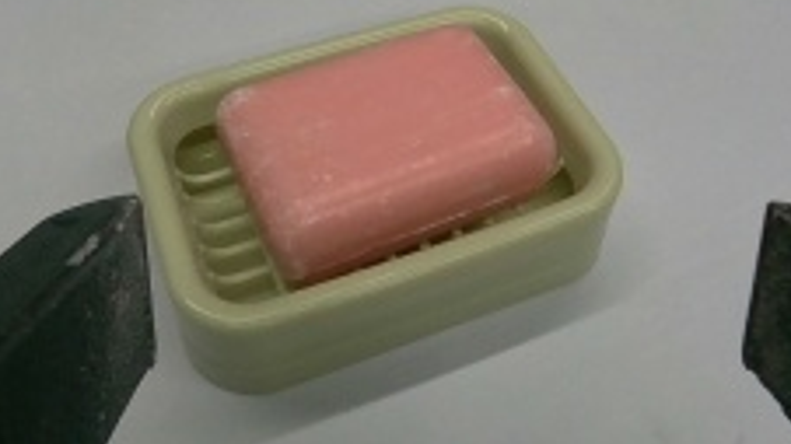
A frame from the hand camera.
What translation vector, in centimetres, points from the camera to the pink soap bar? Axes: x right, y down, z forward. Answer: (0.3, -1.4, 18.8)
